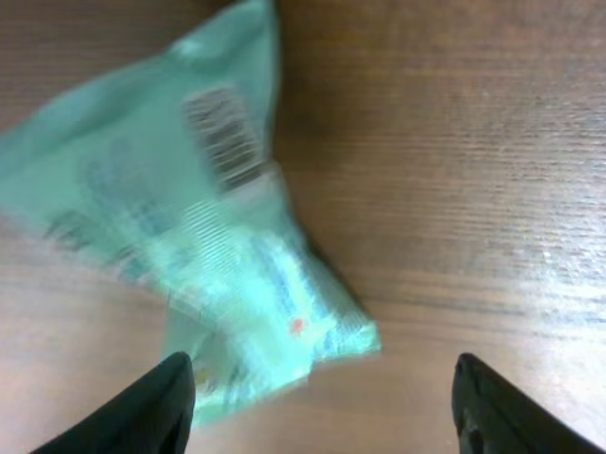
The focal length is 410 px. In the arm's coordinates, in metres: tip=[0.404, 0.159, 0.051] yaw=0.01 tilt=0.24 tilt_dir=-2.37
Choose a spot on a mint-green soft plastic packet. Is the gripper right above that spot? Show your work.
Mint-green soft plastic packet: pixel (133, 174)
Where the gripper would land: (347, 236)
Gap right in the picture ≈ -0.043 m
Gap up in the picture ≈ 0.042 m
Picture right, in the arm's axes = (cos(yaw), sin(yaw)) = (cos(0.01), sin(0.01)) = (1.000, 0.010)
Picture up, in the arm's axes = (-sin(yaw), cos(yaw)) = (-0.010, 1.000)
Move = gap right * picture right + gap up * picture up = -0.043 * (1.000, 0.010) + 0.042 * (-0.010, 1.000) = (-0.043, 0.042) m
New position = tip + move = (0.404, 0.159) + (-0.043, 0.042) = (0.361, 0.201) m
Distance to move = sqrt((-0.043)^2 + 0.042^2) = 0.060 m
Lined up (within 0.02 m)? 0.060 >= 0.02, so no
